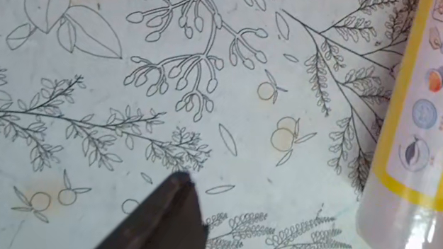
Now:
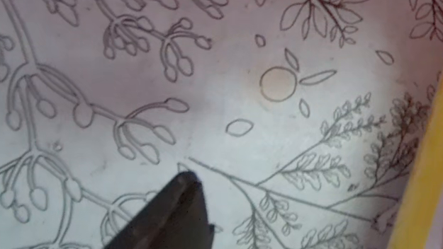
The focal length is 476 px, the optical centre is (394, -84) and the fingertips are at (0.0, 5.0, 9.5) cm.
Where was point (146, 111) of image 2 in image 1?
out of view
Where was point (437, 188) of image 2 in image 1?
[427, 10]
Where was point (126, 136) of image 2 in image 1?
out of view
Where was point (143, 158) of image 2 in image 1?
[257, 6]
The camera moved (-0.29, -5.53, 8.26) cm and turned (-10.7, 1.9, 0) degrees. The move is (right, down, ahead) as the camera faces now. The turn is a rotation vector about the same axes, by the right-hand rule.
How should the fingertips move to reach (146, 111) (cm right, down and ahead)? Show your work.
In image 1: out of view, so can't triangulate
Depth ≈ 11.1 cm
Right of the camera ≈ -5.8 cm
Down from the camera ≈ 4.3 cm
Offset = (right, down, depth) - fingertips = (-5.8, 4.3, 11.1) - (0.0, 5.0, 9.5) = (-5.8, -0.7, 1.6) cm
Would the fingertips close on that exact spot? no
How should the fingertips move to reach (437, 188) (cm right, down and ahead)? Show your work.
In image 1: (427, 10)
Lens distortion: small
With the camera's turn undone = (427, 10) rotated by (10.7, -1.9, 0) degrees = (411, -80)
Shift in y = -80 - 188 = -268 px
Pixels from centre = -80 - (-84) = 4 px
Depth = (focal length * move down - pixels from centre * move ahead) / shift = (476 * (-5.53) - 4 * 8.26) / (-268) = (-2632.28 - 33.04) / (-268) = -2665.32 / (-268) = 9.9 cm
Right of the camera ≈ 0.9 cm
Down from the camera ≈ 5.3 cm
Offset = (right, down, depth) - fingertips = (0.9, 5.3, 9.9) - (0.0, 5.0, 9.5) = (0.9, 0.3, 0.4) cm
Would the fingertips close on that exact spot? yes
